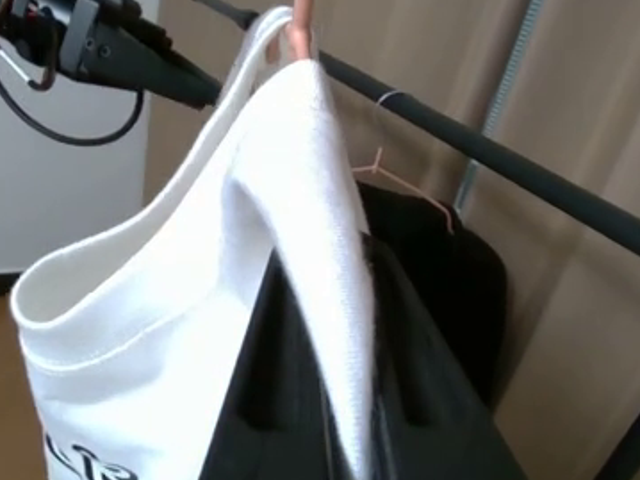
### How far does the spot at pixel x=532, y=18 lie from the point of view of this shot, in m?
0.714 metres

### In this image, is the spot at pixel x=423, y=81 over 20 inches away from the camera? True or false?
True

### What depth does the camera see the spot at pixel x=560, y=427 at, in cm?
69.9 centimetres

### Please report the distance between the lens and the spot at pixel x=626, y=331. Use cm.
62.3 centimetres

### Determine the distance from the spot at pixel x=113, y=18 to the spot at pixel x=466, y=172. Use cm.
49.4 centimetres

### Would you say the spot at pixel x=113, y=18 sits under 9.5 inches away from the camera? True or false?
False

